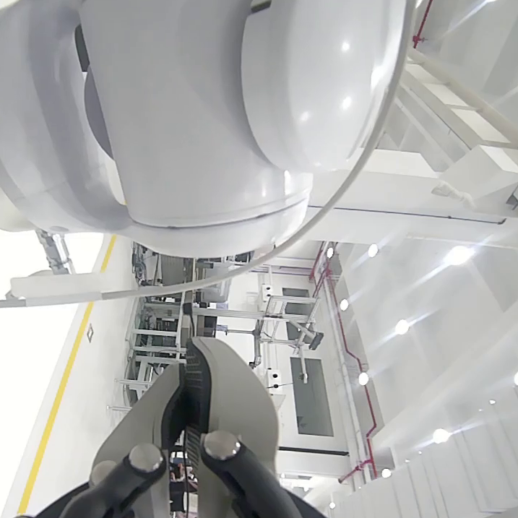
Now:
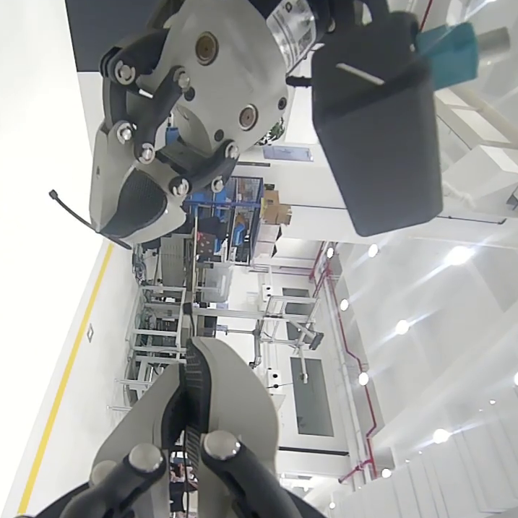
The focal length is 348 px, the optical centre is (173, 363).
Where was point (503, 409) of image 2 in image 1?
[503, 409]
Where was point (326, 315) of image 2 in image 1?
[326, 315]
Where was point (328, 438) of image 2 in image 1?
[328, 438]
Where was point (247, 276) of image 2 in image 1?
[247, 276]
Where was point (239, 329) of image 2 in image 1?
[239, 329]
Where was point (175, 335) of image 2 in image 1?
[175, 335]
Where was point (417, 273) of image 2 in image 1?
[417, 273]
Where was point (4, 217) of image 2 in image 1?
hidden
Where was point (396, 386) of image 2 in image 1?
[396, 386]
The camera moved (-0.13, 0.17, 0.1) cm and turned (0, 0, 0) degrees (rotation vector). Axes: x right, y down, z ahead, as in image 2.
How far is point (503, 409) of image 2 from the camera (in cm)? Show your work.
In image 1: (503, 409)
Lens distortion: too large to triangulate
Estimated depth ≈ 317.5 cm
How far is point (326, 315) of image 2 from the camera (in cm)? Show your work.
In image 1: (326, 315)
Lens distortion: small
Corrected for the turn = (326, 315) rotated by (0, 0, 0) degrees = (326, 315)
Parallax in x = 326 - 326 = 0 px, too small to triangulate
Estimated depth ≈ 707.4 cm
